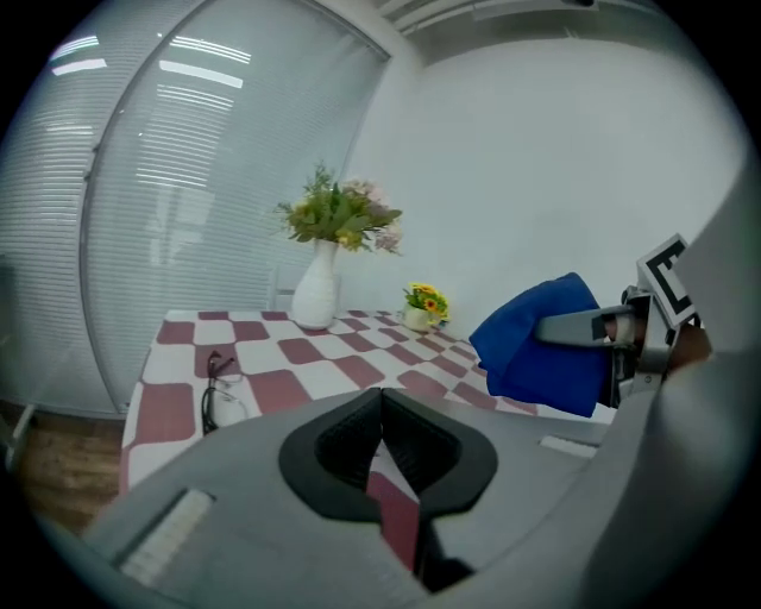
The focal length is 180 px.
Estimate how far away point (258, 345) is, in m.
0.268
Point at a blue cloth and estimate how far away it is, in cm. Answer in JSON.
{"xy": [524, 369], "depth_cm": 16.0}
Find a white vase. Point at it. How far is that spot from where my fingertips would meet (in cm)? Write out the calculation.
Where the fingertips would meet: at (392, 385), depth ≈ 11.0 cm
White vase: at (313, 309), depth ≈ 37.6 cm
Ahead = object depth - fingertip depth = 37.6 - 11.0 = 26.6 cm
Right of the fingertips ≈ -15.3 cm
Down from the fingertips ≈ -3.8 cm
Distance = √(ahead² + right² + down²) = √(26.6² + (-15.3)² + (-3.8)²) = 30.9 cm
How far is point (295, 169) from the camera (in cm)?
65.2
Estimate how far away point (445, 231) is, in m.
0.666
